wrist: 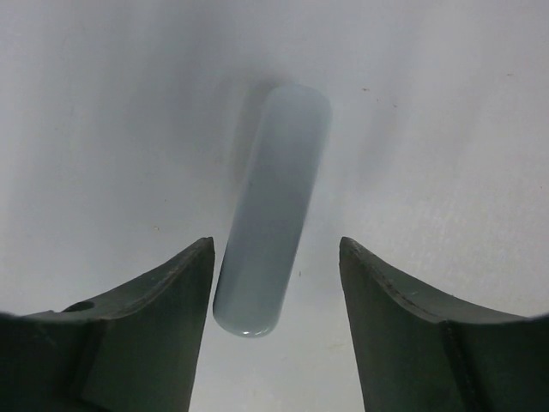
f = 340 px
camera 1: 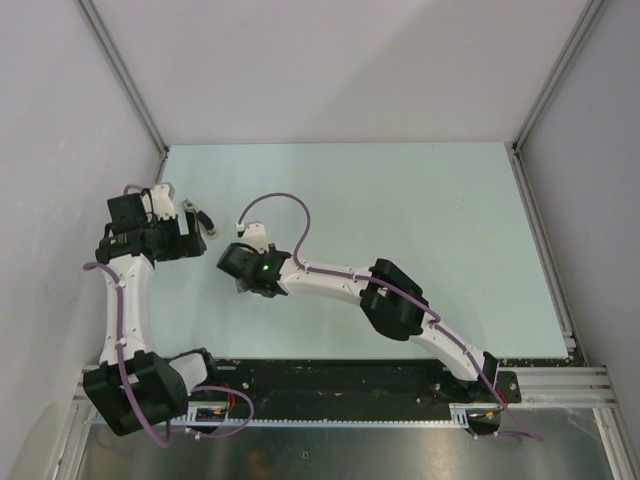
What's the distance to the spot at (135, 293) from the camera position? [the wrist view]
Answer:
8.4 cm.
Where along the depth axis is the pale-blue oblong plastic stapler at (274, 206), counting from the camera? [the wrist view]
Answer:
14.3 cm.
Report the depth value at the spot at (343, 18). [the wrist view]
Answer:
16.2 cm.
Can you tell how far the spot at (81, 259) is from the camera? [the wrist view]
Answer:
19.7 cm.
